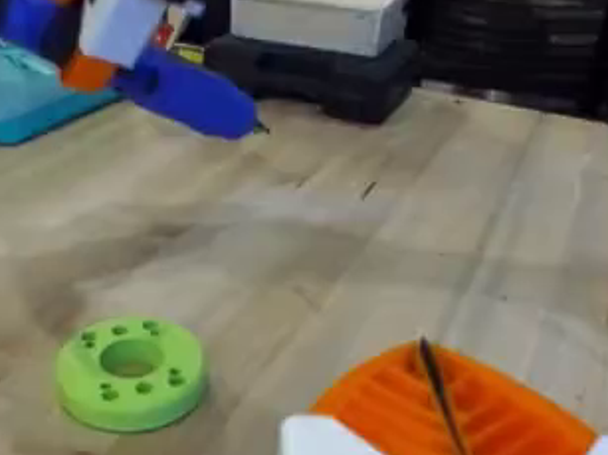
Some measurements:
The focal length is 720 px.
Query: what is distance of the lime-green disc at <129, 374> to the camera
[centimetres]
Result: 43.3 cm.
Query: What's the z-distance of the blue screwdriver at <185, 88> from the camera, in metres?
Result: 0.485 m.
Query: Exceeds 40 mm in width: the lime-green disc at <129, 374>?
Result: Yep.
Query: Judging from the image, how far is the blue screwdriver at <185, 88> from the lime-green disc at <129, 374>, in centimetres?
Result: 19.9 cm.
